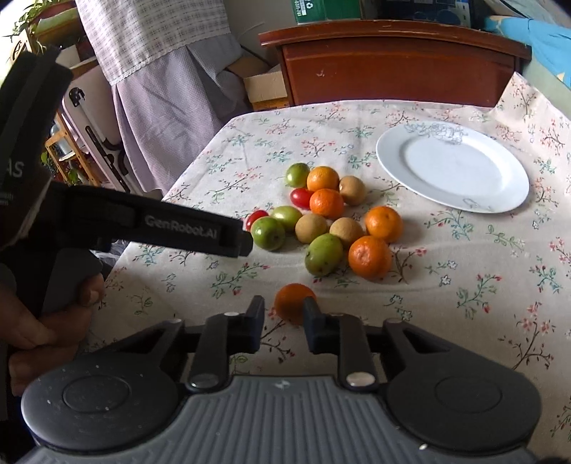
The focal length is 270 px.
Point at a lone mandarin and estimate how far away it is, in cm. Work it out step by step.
Location: (293, 302)
Edge pixels: (282, 319), (303, 284)
Apparent size = sqrt((303 - 282)^2 + (319 - 284)^2) = 41 px
Real size ≈ 2.8 cm
Depth = focal length * real size / apparent size = 270 * 2.8 / 41 = 18.4 cm
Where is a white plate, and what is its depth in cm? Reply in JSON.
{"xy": [507, 207], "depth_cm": 19.2}
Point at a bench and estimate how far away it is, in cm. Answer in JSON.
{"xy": [464, 286], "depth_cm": 17.0}
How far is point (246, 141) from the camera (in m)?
0.42
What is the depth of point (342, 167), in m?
0.30
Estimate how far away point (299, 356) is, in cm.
16.7
